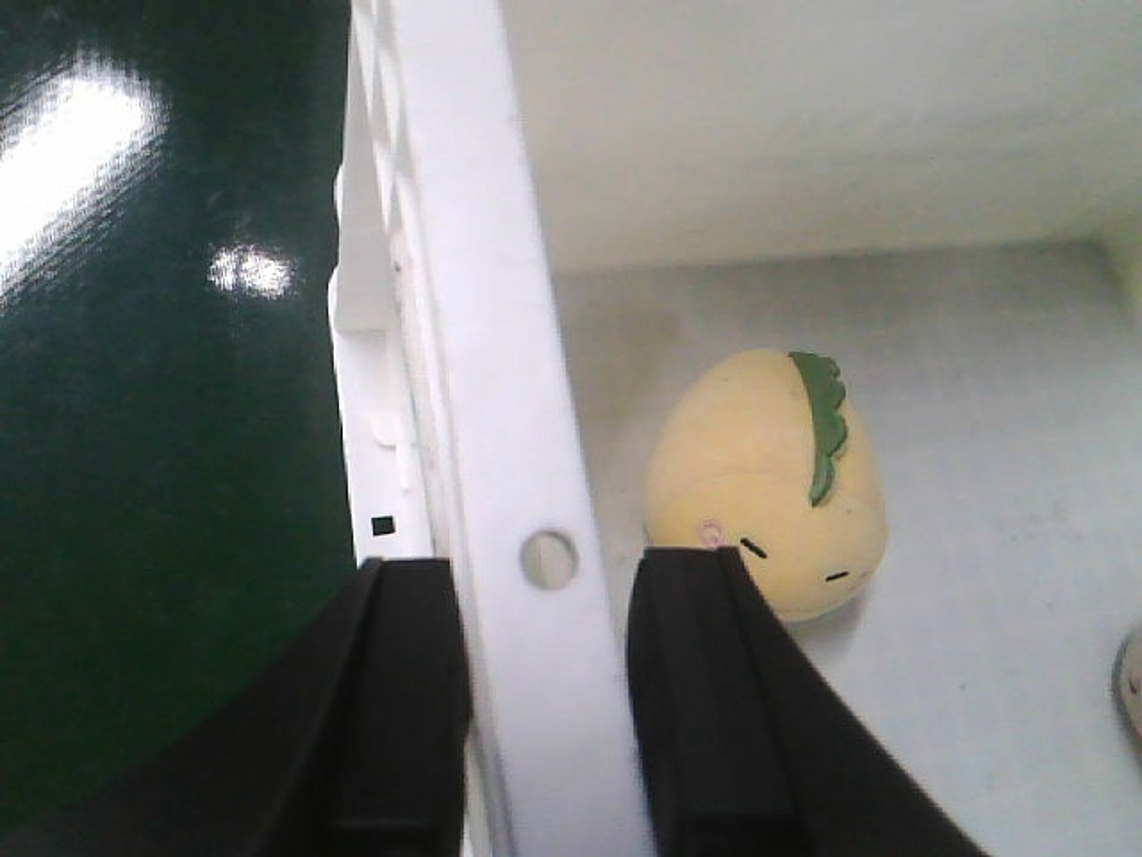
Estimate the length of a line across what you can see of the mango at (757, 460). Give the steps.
Actual size ≈ 7.6 cm
Endpoints: (672, 411), (885, 534)
Apparent size = sqrt((885 - 672)^2 + (534 - 411)^2) = 246 px
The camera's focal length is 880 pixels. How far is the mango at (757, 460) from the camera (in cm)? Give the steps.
Distance = focal length * actual size / apparent size = 880 * 7.6 / 246 = 27.2 cm
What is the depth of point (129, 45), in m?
0.395
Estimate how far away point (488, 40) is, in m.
0.118
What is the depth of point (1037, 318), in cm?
40.9
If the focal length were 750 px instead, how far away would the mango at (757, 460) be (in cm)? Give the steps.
Distance = focal length * actual size / apparent size = 750 * 7.6 / 246 = 23.2 cm
